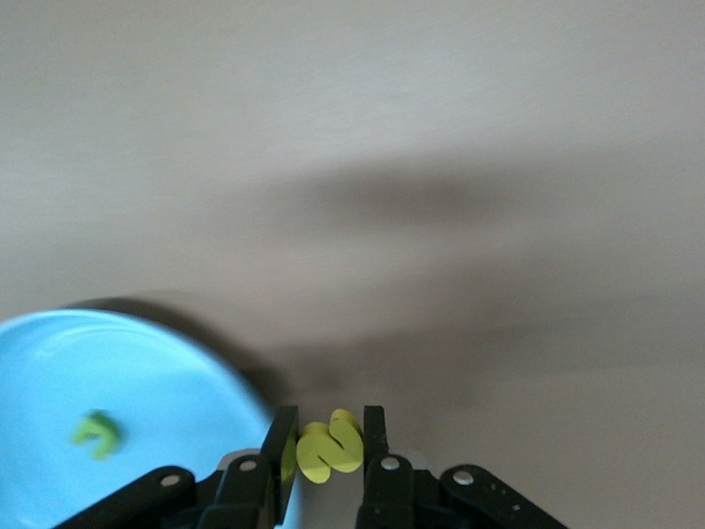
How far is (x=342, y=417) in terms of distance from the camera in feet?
0.468

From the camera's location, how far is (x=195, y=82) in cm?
19.0

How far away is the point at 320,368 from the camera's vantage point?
0.724ft

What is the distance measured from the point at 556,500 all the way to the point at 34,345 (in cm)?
28.9

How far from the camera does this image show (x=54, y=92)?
0.199m

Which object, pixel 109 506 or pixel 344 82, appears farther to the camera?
pixel 344 82

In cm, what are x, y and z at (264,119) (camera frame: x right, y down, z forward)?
(-4.1, -6.7, 19.1)

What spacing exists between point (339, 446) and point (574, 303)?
0.129m

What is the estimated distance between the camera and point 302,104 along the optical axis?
7.38 inches

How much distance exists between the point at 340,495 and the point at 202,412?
91mm

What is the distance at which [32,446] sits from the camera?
0.245 metres

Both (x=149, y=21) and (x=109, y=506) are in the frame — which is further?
(x=149, y=21)

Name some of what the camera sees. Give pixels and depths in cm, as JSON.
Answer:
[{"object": "blue plate", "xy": [166, 376], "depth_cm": 22.4}]

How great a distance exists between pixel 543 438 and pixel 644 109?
0.160m

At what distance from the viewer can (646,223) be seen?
7.26 inches

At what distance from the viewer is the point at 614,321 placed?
0.197 meters

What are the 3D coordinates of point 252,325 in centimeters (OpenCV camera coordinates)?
(-5.3, 2.9, 21.8)
